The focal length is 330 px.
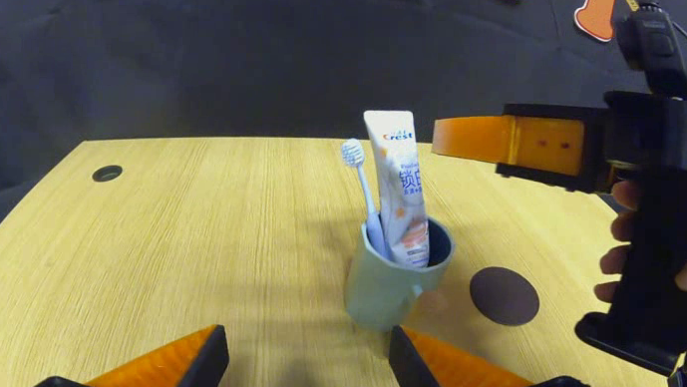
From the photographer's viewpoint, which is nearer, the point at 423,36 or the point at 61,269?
the point at 61,269

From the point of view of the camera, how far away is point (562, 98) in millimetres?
671

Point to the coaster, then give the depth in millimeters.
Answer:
(504,295), 326 millimeters

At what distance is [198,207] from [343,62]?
1.284ft

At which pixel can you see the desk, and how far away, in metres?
(151, 248), 0.319 metres

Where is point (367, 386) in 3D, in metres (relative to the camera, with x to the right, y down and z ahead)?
(0.024, 0.177, 0.215)

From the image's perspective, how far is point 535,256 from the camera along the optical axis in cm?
39.7

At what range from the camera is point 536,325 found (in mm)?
282

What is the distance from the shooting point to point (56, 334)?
181 millimetres

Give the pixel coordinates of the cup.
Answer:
(388, 290)

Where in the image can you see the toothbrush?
[374,230]

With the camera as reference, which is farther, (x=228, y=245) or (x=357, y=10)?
(x=357, y=10)

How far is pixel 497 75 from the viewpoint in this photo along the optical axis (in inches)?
23.97

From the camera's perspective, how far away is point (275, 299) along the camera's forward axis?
284 mm

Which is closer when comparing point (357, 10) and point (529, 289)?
point (529, 289)

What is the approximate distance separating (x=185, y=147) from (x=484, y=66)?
65.0 centimetres

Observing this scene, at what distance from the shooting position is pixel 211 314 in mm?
258

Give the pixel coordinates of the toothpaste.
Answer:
[400, 200]

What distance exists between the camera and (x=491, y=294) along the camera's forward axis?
12.80 inches

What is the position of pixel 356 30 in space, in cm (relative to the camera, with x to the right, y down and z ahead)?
(3.1, -33.5, 51.0)

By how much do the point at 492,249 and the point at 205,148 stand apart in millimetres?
536

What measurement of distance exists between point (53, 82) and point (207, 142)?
1.312 feet
